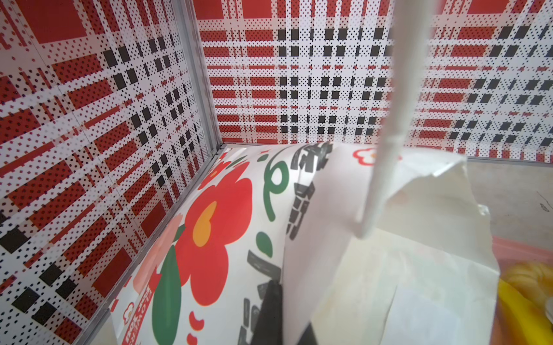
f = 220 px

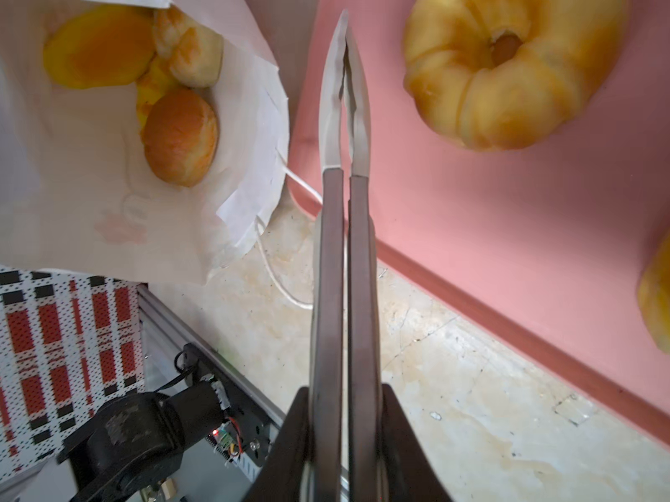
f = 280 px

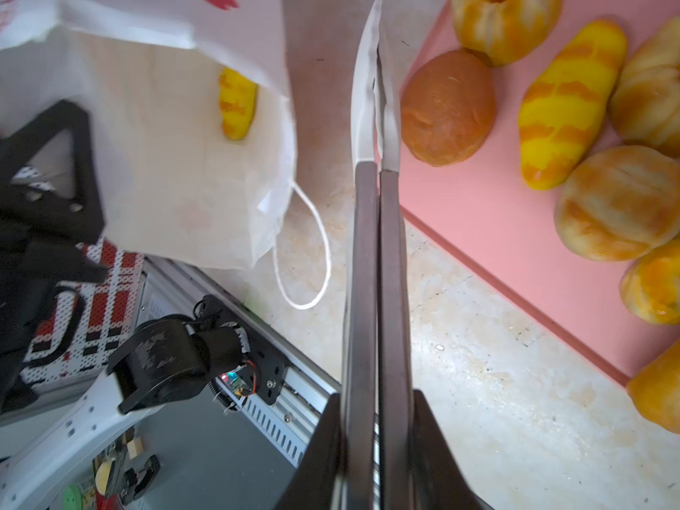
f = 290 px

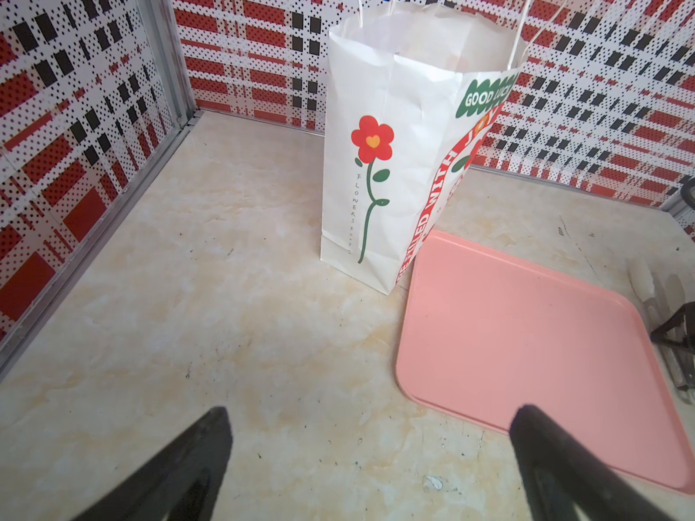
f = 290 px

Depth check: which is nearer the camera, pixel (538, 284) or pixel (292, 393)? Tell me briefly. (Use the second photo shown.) Depth-wise, of pixel (538, 284) and pixel (292, 393), the nearer is pixel (538, 284).
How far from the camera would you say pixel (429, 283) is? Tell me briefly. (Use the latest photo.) Pixel (429, 283) has a depth from the camera of 16.8 in.
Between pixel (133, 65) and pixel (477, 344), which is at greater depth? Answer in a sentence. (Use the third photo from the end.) Between pixel (133, 65) and pixel (477, 344), the greater distance from the camera belongs to pixel (133, 65).
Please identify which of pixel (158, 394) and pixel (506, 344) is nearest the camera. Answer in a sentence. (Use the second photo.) Of pixel (158, 394) and pixel (506, 344), the lower depth value goes to pixel (506, 344).
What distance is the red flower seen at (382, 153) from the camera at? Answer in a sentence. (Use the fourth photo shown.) The camera sees the red flower seen at (382, 153) at a depth of 10.4 in.
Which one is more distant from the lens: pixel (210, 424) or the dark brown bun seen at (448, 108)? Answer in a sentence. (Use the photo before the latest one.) Of pixel (210, 424) and the dark brown bun seen at (448, 108), the more remote from the camera is pixel (210, 424).
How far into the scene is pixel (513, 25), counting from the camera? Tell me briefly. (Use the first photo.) The distance from the camera to pixel (513, 25) is 17.0 in.
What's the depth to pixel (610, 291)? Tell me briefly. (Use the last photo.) Pixel (610, 291) has a depth from the camera of 17.9 in.
